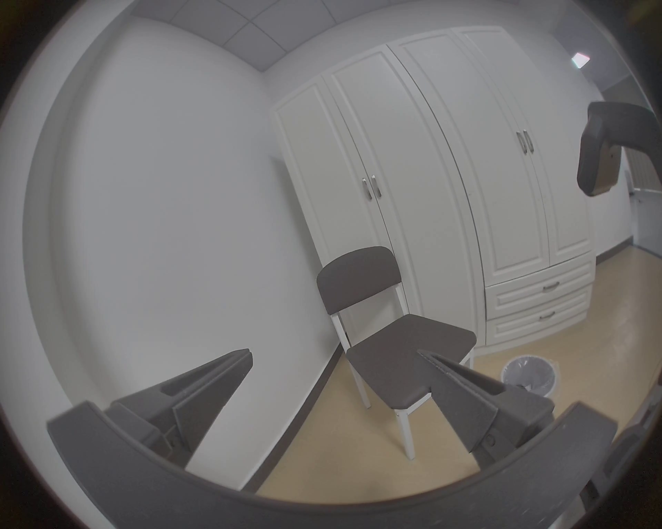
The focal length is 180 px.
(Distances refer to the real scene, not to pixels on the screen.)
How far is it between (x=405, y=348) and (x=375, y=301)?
0.370 m

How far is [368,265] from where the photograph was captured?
29.89 inches

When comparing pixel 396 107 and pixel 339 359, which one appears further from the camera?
pixel 339 359

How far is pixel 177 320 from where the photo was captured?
470 millimetres

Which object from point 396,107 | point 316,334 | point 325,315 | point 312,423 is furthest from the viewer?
point 325,315

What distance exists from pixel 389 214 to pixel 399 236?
4.47 inches

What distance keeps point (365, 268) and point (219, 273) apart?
0.614 meters

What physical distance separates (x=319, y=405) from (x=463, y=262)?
1110 millimetres

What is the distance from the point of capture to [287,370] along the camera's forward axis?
840 millimetres

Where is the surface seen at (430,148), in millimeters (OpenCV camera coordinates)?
(440, -517, 636)

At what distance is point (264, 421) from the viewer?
0.613 meters

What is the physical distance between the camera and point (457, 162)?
0.608 meters

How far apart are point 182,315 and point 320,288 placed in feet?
1.695

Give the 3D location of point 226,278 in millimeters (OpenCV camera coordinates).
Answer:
(-441, 57, 693)

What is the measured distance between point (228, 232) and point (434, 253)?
960 millimetres

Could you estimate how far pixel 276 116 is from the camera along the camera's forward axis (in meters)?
0.856

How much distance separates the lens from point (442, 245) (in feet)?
2.411

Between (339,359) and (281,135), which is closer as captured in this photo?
(281,135)

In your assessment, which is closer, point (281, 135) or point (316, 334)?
point (281, 135)

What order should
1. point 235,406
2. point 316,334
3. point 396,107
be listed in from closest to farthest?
point 235,406 < point 396,107 < point 316,334

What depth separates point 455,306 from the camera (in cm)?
77.6

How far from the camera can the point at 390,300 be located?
0.900 metres

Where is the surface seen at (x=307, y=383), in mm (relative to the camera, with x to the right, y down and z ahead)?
(-133, 698, 933)
